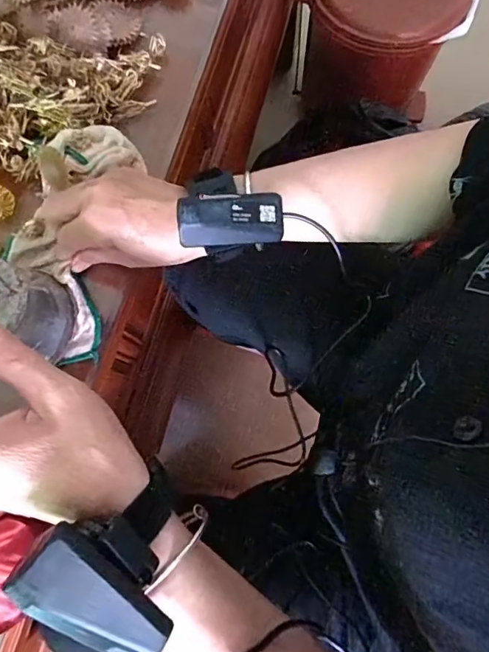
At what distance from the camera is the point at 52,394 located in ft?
0.76

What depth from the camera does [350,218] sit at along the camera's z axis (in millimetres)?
347

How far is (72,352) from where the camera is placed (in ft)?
1.21

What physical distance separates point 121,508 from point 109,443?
31mm

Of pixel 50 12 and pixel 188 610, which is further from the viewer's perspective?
pixel 50 12

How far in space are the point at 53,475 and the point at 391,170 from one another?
0.968ft

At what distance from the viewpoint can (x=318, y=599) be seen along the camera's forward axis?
40.2 cm

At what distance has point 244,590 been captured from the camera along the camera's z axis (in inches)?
10.77

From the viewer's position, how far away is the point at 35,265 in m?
0.38

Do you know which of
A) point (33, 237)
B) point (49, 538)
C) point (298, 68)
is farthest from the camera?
point (298, 68)

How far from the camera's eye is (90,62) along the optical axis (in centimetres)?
39.3

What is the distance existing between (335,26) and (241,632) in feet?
2.57

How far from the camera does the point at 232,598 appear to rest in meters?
0.26

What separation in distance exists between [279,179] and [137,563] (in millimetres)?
258

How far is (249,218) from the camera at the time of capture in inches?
11.62

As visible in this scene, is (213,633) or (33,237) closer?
(213,633)

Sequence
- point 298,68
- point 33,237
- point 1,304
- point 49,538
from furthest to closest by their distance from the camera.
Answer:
point 298,68 → point 33,237 → point 1,304 → point 49,538

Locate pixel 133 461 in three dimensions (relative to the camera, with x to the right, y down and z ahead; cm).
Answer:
(-5.7, 6.7, 24.4)

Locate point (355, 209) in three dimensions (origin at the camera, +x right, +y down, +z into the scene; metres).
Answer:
(0.083, -0.090, 0.343)

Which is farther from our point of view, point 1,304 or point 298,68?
point 298,68

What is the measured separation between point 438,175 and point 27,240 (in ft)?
1.08

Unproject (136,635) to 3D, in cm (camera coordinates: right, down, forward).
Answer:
(-4.6, 12.8, 20.8)
